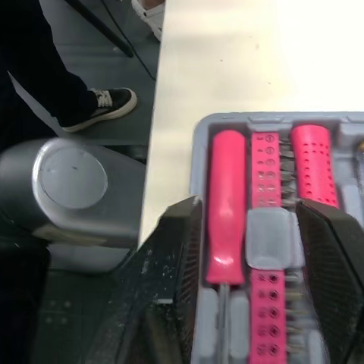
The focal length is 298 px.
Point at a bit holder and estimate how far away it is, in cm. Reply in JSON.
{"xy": [267, 234], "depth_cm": 15.2}
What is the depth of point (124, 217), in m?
0.290
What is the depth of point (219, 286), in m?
0.148
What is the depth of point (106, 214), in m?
0.275
